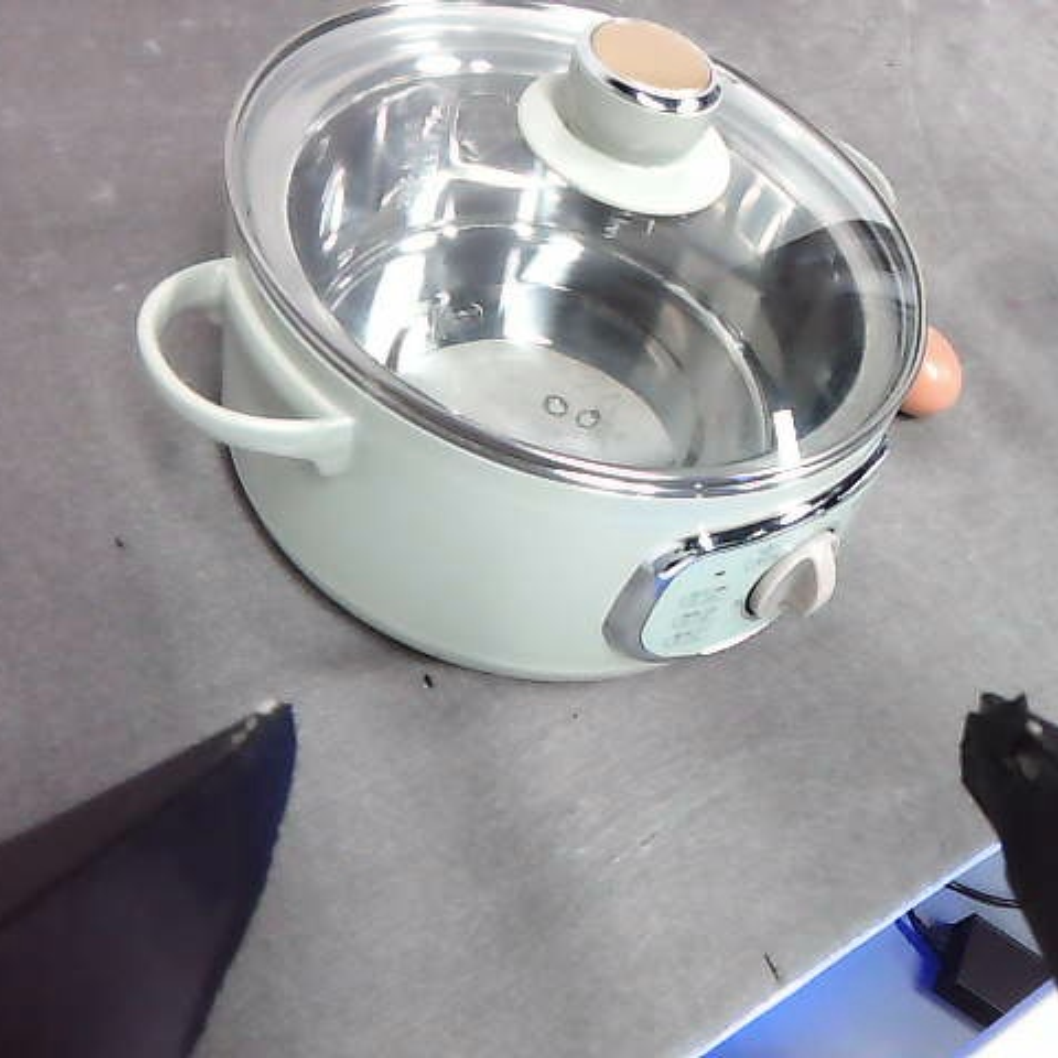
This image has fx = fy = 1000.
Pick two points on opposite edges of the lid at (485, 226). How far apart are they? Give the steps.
Physical size ≈ 23.8 cm
Edges: (227, 175), (921, 314)
Size in pixels = √((921 - 227)² + (314 - 175)²) = 708 px
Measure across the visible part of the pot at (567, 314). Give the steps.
Physical size ≈ 21.5 cm
Edges: (227, 189), (860, 491)
Size in pixels = √((860 - 227)² + (491 - 189)²) = 701 px
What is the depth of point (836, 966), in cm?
37.7
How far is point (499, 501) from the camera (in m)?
0.281
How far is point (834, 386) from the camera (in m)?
0.372
